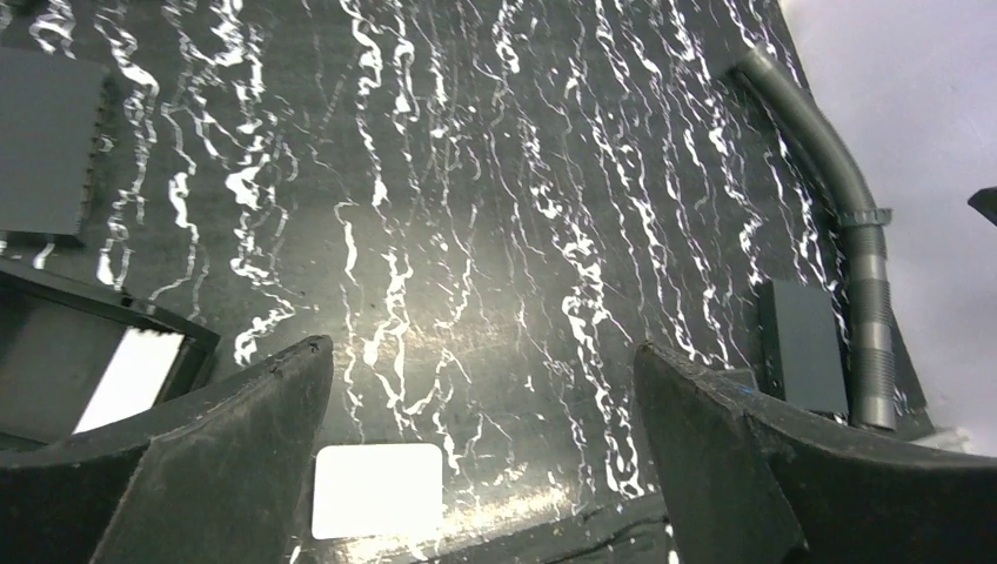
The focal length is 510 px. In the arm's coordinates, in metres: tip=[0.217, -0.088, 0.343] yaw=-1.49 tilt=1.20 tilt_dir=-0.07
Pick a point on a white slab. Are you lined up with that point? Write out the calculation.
White slab: at (379, 481)
Spot straight below the gripper: (352, 408)
Gap right in the picture ≈ 0.023 m
Gap up in the picture ≈ -0.059 m
Picture right, in the arm's axes = (cos(yaw), sin(yaw)) = (cos(-1.49), sin(-1.49)) = (0.081, -0.997)
Picture up, in the arm's axes = (-sin(yaw), cos(yaw)) = (0.997, 0.081)
Move = gap right × picture right + gap up × picture up = 0.023 × (0.081, -0.997) + (-0.059) × (0.997, 0.081) = (-0.057, -0.028) m
Goal = tip + move = (0.217, -0.088) + (-0.057, -0.028) = (0.160, -0.116) m
Length of the move = √((-0.057)² + (-0.028)²) = 0.064 m
Lined up (within 0.02 m)? 0.064 ≥ 0.02, so no
